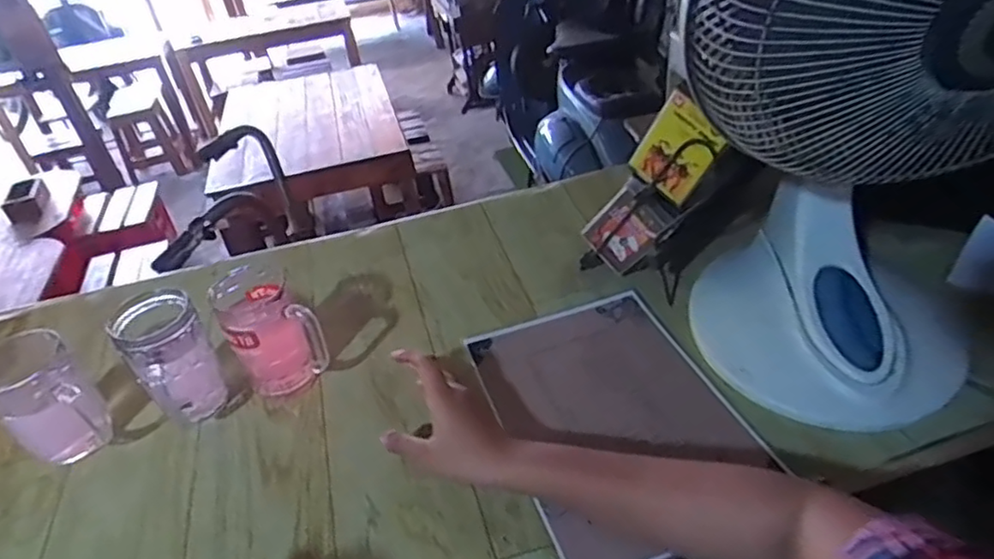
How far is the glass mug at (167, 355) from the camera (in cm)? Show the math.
Edges: (136, 297), (209, 418)
Physical size ≈ 13.9 cm
Size in the image = sqrt((209 - 136)^2 + (418 - 297)^2) = 141 px
Focal length ≈ 640 px
Distance from the camera = focal length * physical size / size in the image = 640 * 13.9 / 141 = 63.1 cm
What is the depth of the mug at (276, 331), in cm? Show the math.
Edges: (235, 267), (304, 386)
Physical size ≈ 13.9 cm
Size in the image = sqrt((304 - 235)^2 + (386 - 267)^2) = 138 px
Distance from the camera = focal length * physical size / size in the image = 640 * 13.9 / 138 = 64.5 cm
